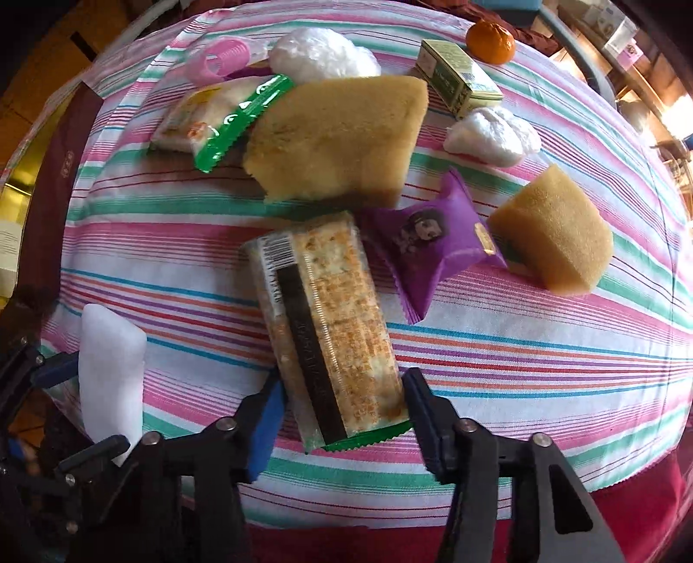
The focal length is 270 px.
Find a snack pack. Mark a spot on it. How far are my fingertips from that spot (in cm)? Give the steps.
Where the fingertips would meet: at (347, 377), depth ≈ 12.9 cm
Snack pack: at (311, 276), depth ≈ 11.0 cm
Ahead = object depth - fingertip depth = 11.0 - 12.9 = -1.9 cm
Right of the fingertips ≈ -1.5 cm
Down from the fingertips ≈ -4.8 cm
Distance = √(ahead² + right² + down²) = √((-1.9)² + (-1.5)² + (-4.8)²) = 5.4 cm
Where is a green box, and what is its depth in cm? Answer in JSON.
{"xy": [463, 94], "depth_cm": 12.2}
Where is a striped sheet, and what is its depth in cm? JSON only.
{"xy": [157, 204], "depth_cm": 13.7}
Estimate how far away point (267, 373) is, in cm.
12.7
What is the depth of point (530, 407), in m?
0.125
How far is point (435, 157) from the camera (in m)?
0.141
